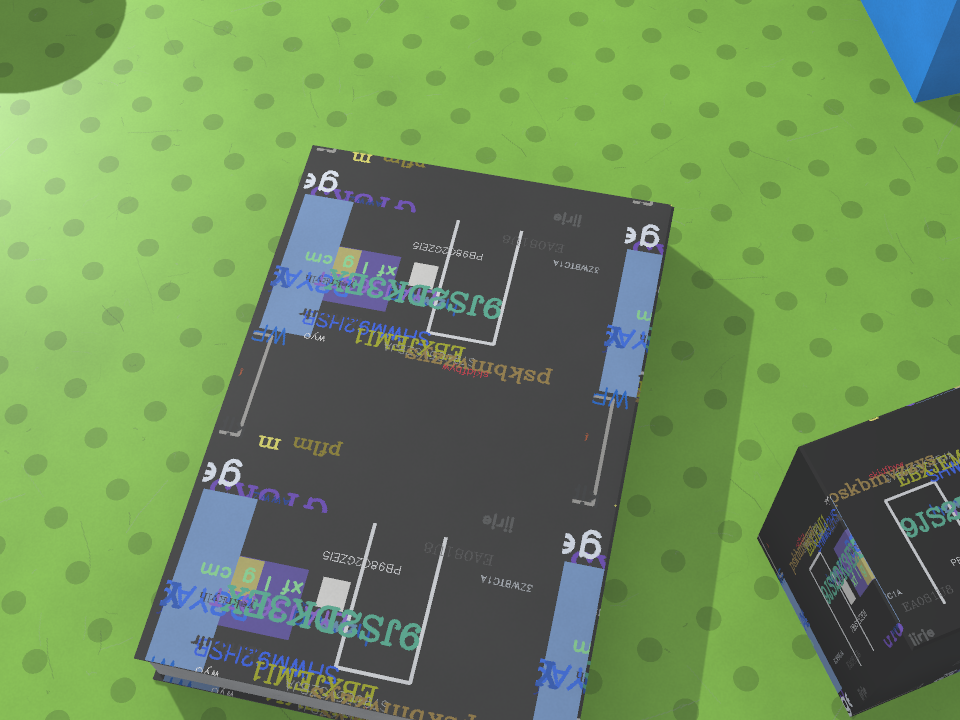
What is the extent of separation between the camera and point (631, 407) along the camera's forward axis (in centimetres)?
43.4

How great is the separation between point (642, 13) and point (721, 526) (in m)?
0.226

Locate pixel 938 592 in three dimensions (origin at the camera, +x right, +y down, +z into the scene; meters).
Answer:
(0.121, 0.062, 0.352)

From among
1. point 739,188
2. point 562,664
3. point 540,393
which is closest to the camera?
point 562,664

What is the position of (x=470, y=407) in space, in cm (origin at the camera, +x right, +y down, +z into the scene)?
(-0.3, 1.6, 43.5)

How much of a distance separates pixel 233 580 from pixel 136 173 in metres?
0.184

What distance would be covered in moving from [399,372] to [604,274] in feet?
0.260

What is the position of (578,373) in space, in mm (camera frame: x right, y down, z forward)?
(33, 4, 440)

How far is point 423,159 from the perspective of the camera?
1.687ft

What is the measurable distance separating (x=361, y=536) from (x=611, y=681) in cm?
9.1

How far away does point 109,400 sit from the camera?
46.7 centimetres

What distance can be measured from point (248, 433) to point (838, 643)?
19.6 centimetres

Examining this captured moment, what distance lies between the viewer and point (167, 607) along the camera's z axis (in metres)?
0.405

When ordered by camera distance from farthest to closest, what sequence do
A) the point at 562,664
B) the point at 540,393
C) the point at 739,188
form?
1. the point at 739,188
2. the point at 540,393
3. the point at 562,664

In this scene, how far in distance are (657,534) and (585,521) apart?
36mm

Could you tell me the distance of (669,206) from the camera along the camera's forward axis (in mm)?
471

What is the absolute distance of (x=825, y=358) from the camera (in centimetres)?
46.9

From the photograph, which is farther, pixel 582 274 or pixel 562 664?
pixel 582 274

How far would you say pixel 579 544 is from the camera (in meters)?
0.412

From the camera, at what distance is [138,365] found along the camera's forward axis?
474 mm

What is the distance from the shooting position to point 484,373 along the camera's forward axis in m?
0.441
